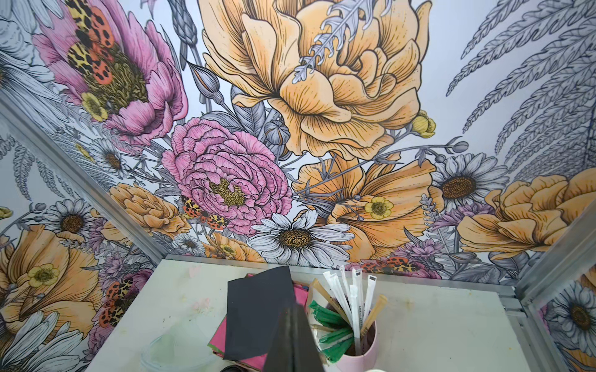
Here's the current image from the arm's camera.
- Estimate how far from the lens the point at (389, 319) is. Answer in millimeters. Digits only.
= 526
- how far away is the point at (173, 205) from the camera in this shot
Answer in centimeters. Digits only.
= 65.3
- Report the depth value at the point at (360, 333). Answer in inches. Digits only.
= 16.5
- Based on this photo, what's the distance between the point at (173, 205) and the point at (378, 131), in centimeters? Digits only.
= 61.5
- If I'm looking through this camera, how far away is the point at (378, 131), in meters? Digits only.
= 0.357
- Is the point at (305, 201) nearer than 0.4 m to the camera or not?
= no
